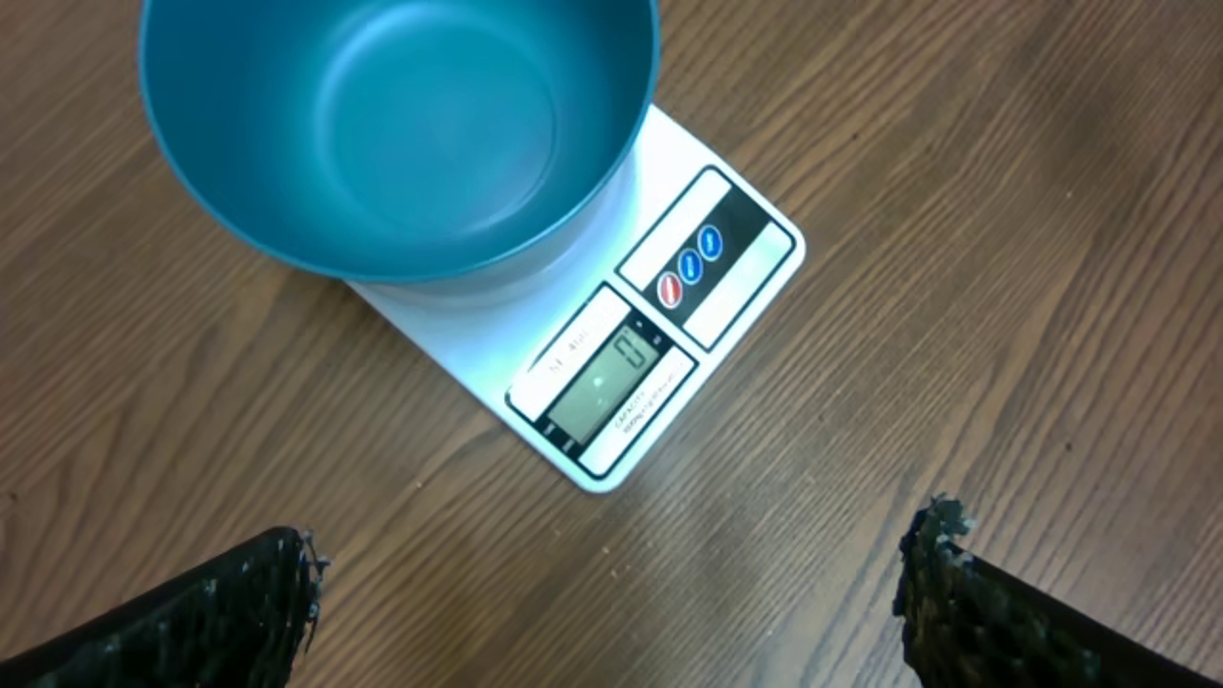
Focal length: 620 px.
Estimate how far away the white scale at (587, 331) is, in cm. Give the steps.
Real size: about 15.1 cm
Opposite edges: (476, 394), (699, 140)
Size in pixels = sqrt((699 - 476)^2 + (394 - 140)^2) = 338 px
Depth = focal length * real size / size in pixels = 620 * 15.1 / 338 = 27.7 cm
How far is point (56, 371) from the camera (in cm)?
27.9
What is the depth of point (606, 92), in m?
0.249
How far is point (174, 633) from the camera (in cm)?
6.8
